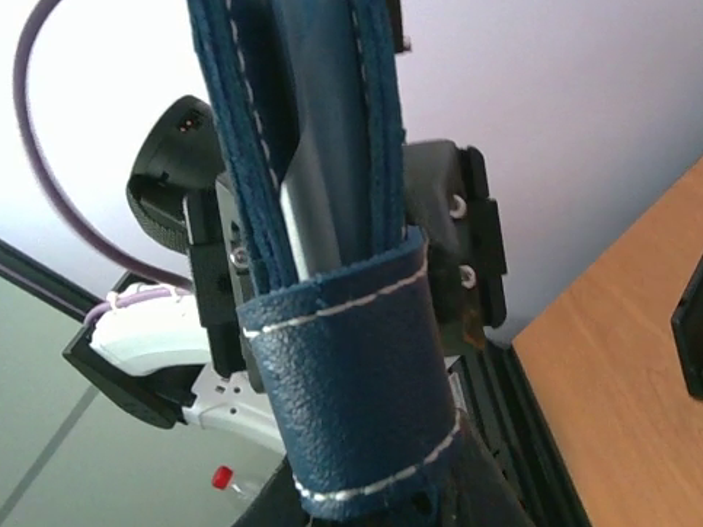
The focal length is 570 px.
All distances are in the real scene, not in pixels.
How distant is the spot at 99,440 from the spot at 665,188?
91.8 centimeters
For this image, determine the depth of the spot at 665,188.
71.8 centimeters
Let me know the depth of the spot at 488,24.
64.7 centimeters
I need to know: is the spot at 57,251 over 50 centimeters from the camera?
yes
